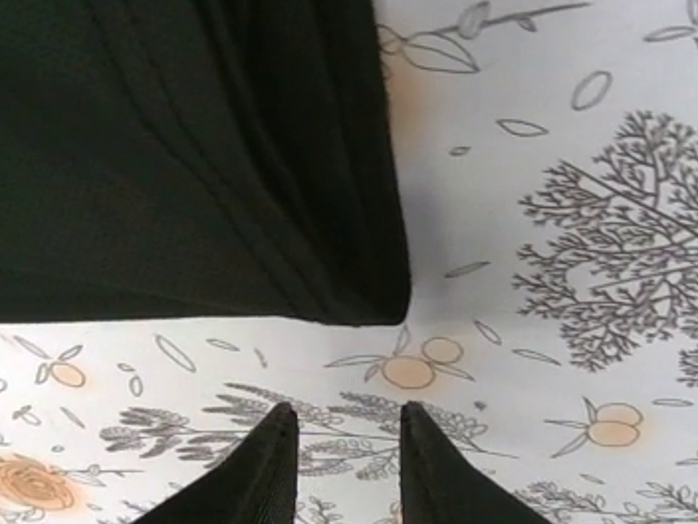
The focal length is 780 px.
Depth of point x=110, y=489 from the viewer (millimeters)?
~232 millimeters.

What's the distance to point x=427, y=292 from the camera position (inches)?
~6.1 inches.

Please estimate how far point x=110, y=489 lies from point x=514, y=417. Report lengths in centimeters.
~12.9 centimeters.

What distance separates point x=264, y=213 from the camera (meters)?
~0.129 meters.

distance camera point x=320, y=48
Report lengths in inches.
~4.8 inches.

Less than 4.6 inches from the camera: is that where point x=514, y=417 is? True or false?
False.

